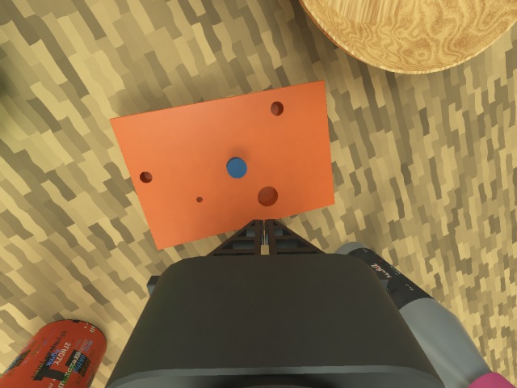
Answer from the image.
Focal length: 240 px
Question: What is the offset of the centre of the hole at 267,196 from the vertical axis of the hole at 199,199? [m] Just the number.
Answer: 0.061

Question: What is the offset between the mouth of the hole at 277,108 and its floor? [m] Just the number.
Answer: 0.016

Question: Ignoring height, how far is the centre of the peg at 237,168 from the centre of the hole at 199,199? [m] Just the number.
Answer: 0.042

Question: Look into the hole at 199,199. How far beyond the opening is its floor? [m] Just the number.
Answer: 0.004

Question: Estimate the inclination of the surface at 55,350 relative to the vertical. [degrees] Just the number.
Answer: 0

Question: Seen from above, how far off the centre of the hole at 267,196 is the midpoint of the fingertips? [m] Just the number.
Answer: 0.022

